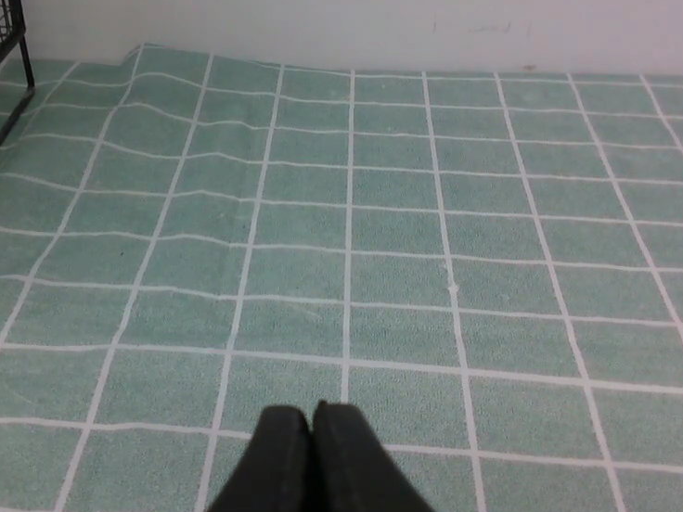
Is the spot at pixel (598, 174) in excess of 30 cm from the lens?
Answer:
yes
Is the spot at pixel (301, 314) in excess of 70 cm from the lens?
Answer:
no
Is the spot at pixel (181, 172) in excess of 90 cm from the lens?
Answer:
no
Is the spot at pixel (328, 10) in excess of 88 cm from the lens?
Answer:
no
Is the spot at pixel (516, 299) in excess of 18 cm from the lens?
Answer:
yes
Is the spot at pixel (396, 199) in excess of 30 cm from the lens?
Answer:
yes
